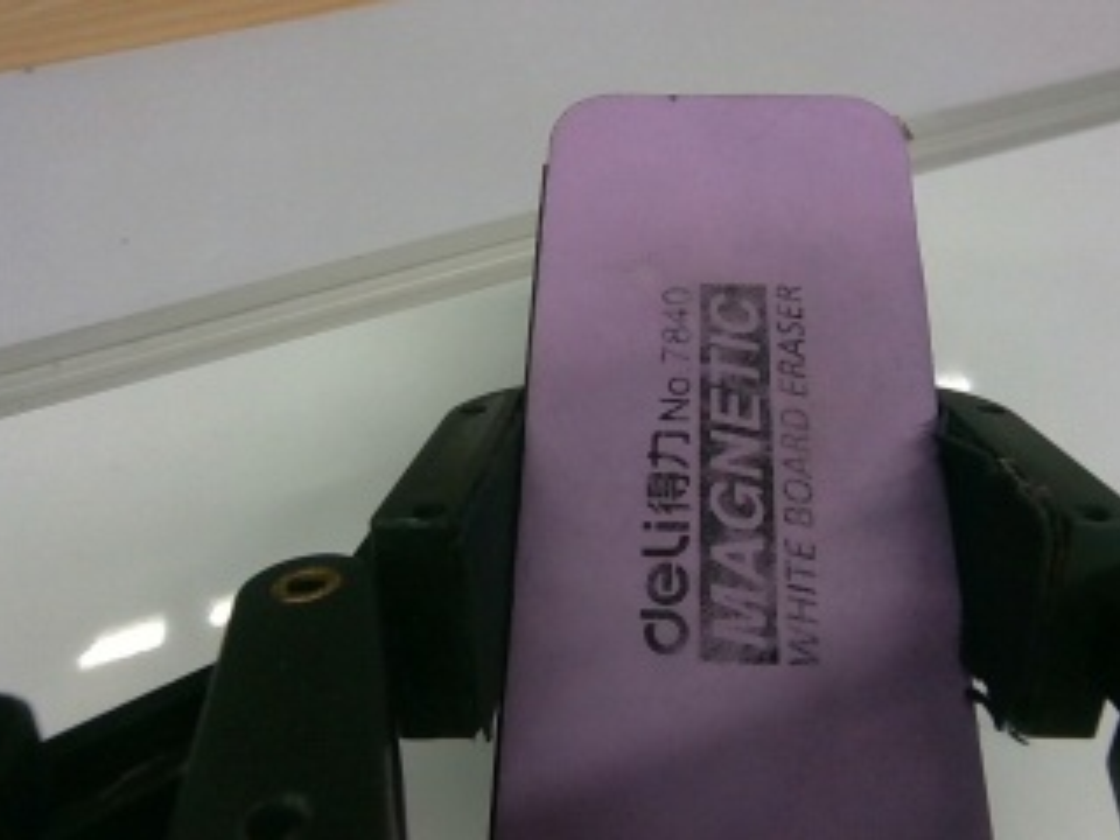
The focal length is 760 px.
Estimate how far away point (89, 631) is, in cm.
14.0
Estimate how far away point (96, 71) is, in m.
0.220
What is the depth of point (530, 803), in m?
0.070
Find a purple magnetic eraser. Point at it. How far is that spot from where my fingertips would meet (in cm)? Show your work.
Where the fingertips would meet: at (720, 464), depth ≈ 11.2 cm
Purple magnetic eraser: at (736, 673), depth ≈ 7.4 cm
Forward = object depth - fingertip depth = 7.4 - 11.2 = -3.8 cm
Right of the fingertips ≈ -0.2 cm
Down from the fingertips ≈ 1.8 cm
Total distance = sqrt(forward^2 + right^2 + down^2) = sqrt((-3.8)^2 + (-0.2)^2 + 1.8^2) = 4.2 cm
